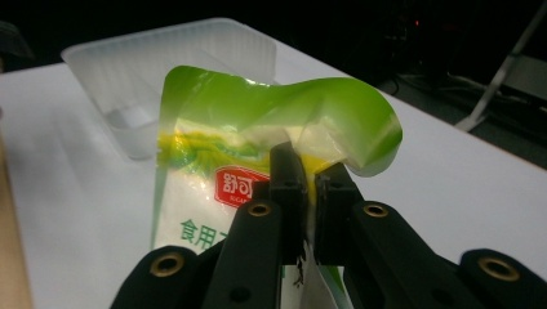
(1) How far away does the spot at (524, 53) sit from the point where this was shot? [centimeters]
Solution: 131.7 cm.
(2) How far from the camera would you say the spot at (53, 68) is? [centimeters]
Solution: 48.3 cm.
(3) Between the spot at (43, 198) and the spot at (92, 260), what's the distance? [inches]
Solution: 4.0 in.
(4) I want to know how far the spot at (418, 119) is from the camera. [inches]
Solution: 16.6 in.
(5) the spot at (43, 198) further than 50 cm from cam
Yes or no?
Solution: No.
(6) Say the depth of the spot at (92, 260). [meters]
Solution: 0.236 m.
